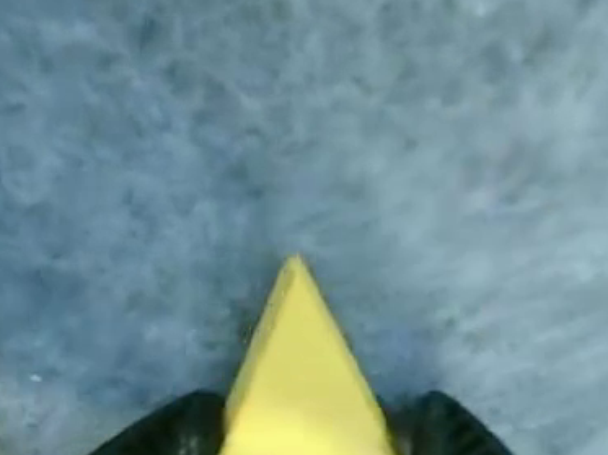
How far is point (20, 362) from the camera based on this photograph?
0.365 feet

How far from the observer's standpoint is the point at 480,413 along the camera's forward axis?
118 millimetres

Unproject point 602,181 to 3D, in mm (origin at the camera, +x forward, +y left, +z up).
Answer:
(99, -39, 6)

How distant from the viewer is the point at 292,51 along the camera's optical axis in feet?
0.295

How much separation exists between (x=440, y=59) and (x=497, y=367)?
4.9 centimetres

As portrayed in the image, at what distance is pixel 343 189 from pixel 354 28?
0.068 feet

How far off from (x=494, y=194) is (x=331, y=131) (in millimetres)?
24

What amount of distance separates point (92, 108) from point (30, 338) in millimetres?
39

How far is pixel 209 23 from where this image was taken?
3.46 inches

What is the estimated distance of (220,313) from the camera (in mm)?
108

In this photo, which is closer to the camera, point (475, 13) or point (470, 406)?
point (475, 13)

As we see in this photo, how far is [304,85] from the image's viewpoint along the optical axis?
3.61 inches

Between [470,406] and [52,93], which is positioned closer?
[52,93]

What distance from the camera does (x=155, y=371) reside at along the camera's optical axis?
11.2cm

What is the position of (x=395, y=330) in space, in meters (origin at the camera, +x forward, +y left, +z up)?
(0.110, -0.014, -0.015)

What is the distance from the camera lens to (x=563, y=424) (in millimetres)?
120

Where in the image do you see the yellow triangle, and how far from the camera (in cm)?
(292, 375), 10.3 cm

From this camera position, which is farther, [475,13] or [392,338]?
[392,338]
